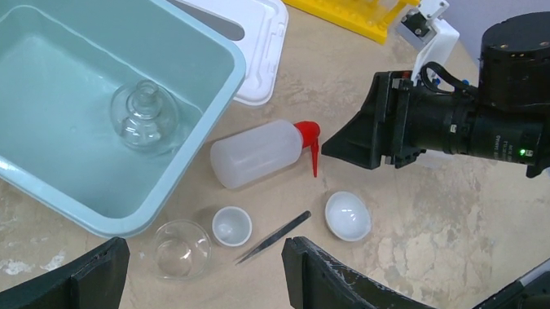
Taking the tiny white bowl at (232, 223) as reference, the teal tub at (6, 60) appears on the left side in the photo.
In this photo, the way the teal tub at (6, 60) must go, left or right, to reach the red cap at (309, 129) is right.
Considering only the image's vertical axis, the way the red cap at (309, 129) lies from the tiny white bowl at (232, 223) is up.
